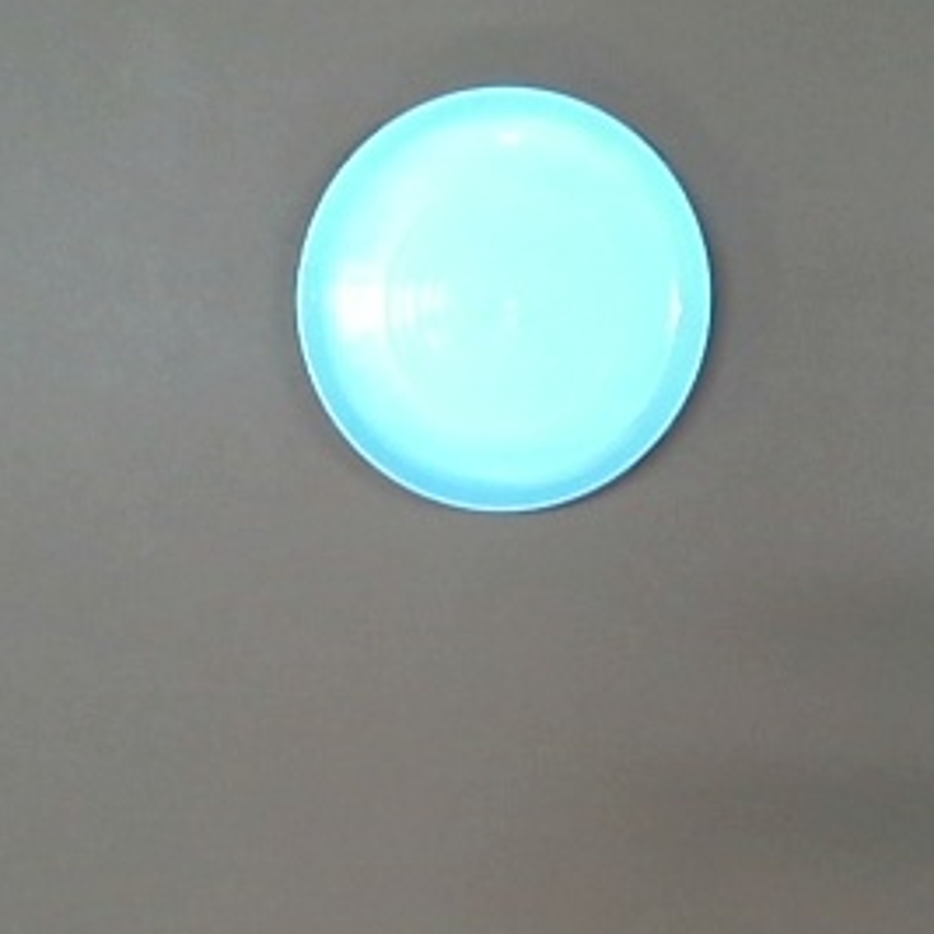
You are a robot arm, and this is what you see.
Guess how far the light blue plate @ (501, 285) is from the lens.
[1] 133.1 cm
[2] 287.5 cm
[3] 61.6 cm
3

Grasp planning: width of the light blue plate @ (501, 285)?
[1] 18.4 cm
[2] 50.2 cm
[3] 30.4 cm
1

